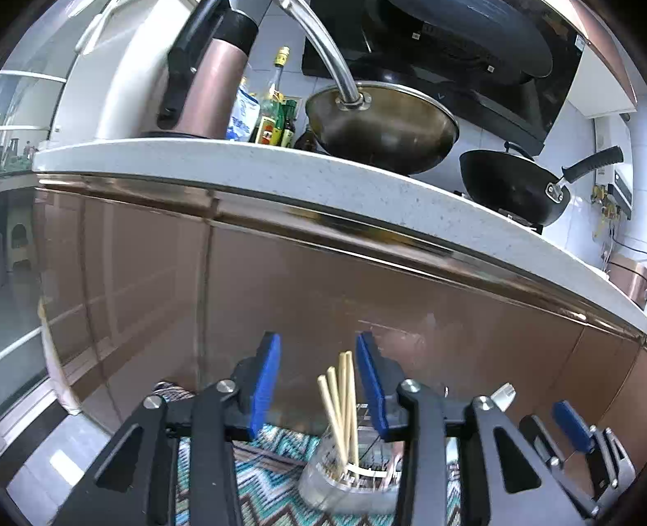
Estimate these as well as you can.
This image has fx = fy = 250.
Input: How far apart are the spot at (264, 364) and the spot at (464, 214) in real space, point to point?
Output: 212 millimeters.
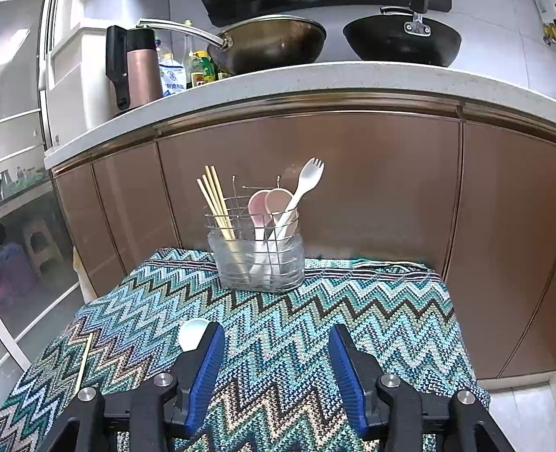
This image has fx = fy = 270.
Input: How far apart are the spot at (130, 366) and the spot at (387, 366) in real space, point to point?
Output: 317 millimeters.
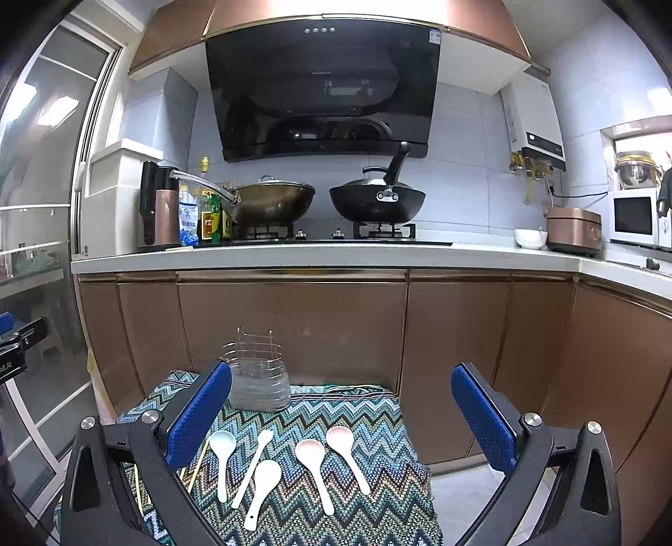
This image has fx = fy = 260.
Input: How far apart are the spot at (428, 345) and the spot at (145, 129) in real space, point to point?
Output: 1291 millimeters.
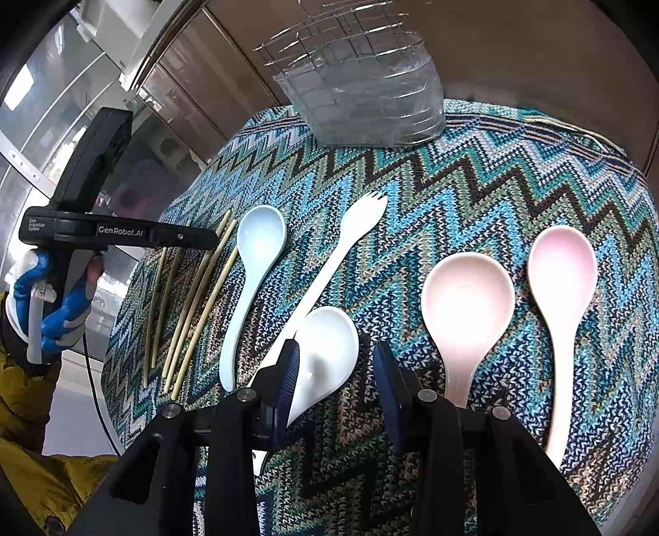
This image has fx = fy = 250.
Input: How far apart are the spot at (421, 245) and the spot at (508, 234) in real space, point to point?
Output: 60 millimeters.
